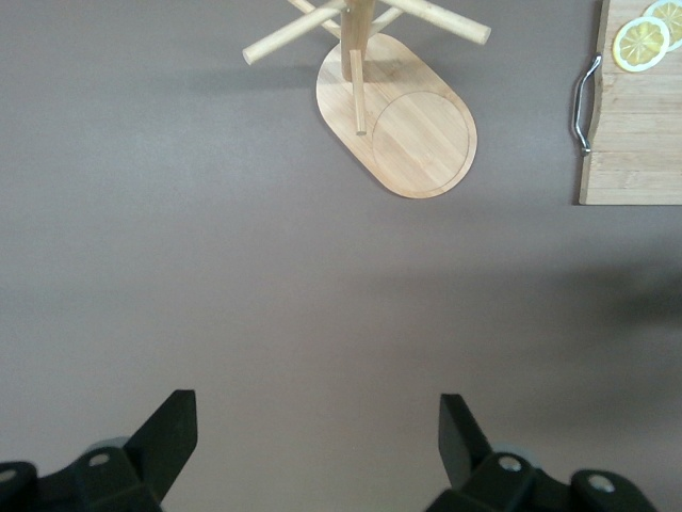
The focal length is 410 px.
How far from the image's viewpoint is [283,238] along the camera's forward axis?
1.768 feet

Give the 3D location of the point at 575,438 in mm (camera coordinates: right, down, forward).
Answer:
(340, 262, 601)

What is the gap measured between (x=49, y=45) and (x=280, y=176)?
312 mm

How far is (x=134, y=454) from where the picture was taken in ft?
0.375

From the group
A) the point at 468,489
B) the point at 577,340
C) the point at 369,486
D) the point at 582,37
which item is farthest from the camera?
the point at 369,486

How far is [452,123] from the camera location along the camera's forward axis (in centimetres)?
50.1

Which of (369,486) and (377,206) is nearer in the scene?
(377,206)

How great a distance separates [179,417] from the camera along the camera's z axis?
136mm

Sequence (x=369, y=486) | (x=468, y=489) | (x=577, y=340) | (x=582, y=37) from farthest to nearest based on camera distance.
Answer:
(x=369, y=486), (x=577, y=340), (x=582, y=37), (x=468, y=489)

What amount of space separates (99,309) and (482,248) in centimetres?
52.0

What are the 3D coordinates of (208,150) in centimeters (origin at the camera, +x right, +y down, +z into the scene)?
(-17.0, -13.7, 51.6)

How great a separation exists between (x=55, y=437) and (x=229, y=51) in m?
0.589

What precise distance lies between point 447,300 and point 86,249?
0.482 meters

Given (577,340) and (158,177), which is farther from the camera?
(577,340)

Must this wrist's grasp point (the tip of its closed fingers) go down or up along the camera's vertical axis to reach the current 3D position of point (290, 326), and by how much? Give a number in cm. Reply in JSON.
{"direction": "down", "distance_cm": 2.8}

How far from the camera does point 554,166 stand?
1.715ft

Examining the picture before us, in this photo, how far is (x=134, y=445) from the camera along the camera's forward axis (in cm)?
11.6

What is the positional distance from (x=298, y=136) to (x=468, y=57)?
0.226 metres

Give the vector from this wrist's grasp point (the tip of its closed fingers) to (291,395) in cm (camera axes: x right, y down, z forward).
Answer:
(-6.5, 12.8, 41.9)

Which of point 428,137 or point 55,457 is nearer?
point 428,137

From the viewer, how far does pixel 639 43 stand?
0.475 m

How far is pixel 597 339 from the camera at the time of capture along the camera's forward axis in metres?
0.570

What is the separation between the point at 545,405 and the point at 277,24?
2.039ft

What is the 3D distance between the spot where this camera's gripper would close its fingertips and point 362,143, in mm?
400

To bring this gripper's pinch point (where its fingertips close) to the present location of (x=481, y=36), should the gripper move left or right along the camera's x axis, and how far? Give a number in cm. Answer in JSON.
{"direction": "right", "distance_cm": 9.0}

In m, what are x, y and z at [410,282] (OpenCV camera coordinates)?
(0.089, 0.029, 0.552)

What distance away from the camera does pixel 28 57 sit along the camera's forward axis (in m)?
0.492
